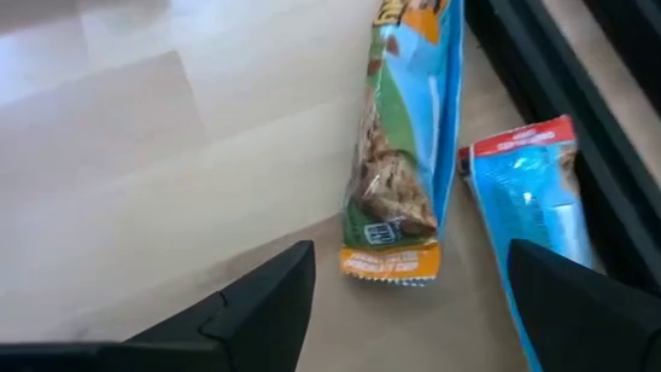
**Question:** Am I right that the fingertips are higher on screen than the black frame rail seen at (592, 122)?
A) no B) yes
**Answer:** A

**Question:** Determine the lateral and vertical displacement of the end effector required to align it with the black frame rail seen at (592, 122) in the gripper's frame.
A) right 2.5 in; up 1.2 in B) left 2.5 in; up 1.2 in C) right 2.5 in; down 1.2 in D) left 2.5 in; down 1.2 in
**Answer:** A

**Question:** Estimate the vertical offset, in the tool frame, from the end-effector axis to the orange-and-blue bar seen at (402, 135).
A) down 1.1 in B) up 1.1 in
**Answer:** B

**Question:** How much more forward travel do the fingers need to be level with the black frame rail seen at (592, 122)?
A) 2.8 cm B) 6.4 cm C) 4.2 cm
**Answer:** C

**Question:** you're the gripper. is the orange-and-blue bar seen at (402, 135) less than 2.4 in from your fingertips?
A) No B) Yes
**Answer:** B

